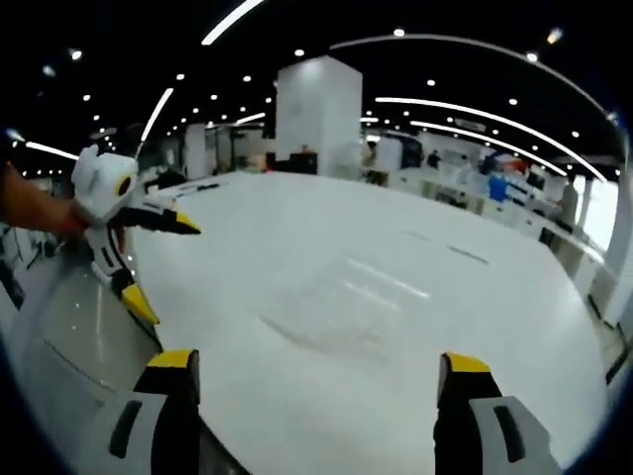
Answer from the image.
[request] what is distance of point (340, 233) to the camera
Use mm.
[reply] 509 millimeters.
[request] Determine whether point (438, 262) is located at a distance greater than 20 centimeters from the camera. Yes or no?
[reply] Yes.
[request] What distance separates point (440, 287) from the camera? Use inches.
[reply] 13 inches.
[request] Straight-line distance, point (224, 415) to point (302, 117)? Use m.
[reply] 3.08 meters.
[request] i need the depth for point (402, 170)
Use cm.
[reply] 241 centimeters.
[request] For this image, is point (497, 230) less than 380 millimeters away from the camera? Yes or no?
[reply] No.
